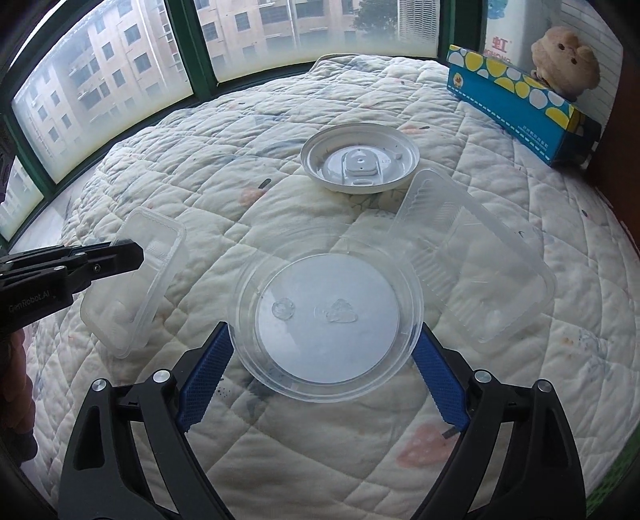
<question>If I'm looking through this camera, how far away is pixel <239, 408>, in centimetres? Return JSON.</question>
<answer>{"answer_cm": 10.5}</answer>
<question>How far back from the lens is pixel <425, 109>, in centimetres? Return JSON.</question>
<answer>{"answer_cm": 25.8}</answer>
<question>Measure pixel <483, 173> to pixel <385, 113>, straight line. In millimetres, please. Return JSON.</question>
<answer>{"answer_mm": 141}</answer>
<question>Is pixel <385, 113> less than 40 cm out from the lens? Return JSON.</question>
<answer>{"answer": true}</answer>
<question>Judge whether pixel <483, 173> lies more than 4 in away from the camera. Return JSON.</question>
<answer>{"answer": true}</answer>
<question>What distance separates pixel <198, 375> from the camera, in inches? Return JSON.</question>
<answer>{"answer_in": 2.9}</answer>
